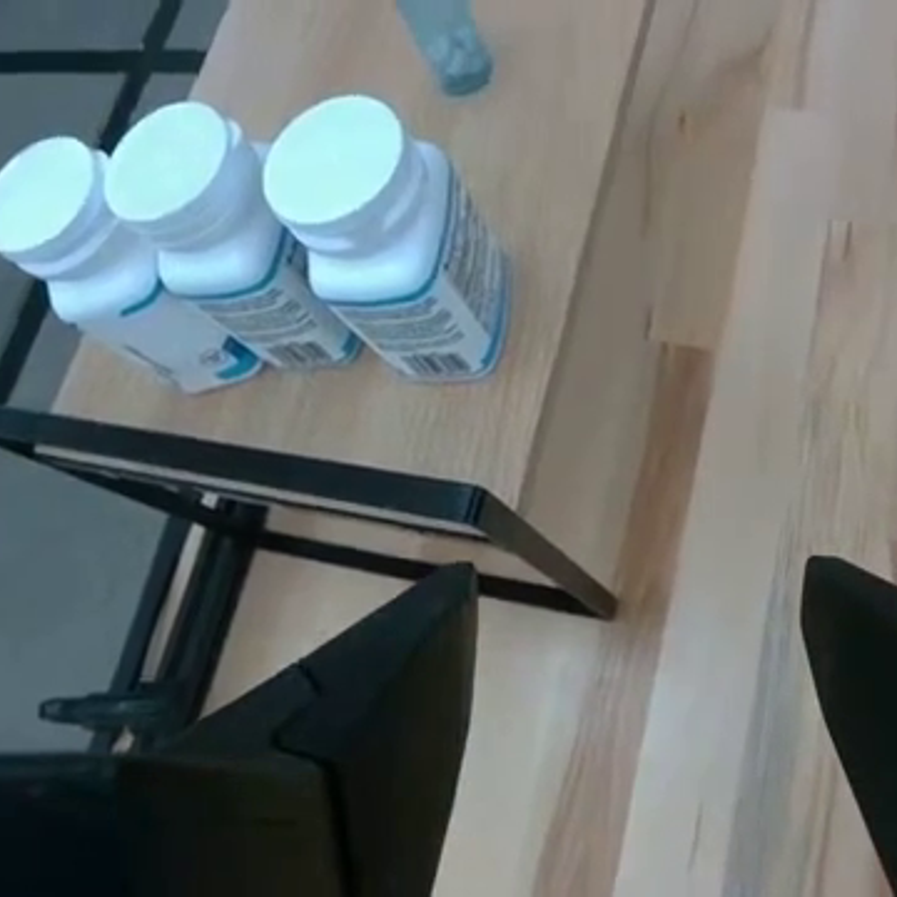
A robot ignoring depth compares the image sizes of the round whitish cap at [337, 165] and the small pale-blue-capped bottle at [459, 46]. Would it underestimate or overestimate the true size of the round whitish cap at [337, 165] relative to the small pale-blue-capped bottle at [459, 46]?
overestimate
If the camera may only move in a straight line, which of the round whitish cap at [337, 165] or the small pale-blue-capped bottle at [459, 46] is the longer trip to bump?
the small pale-blue-capped bottle
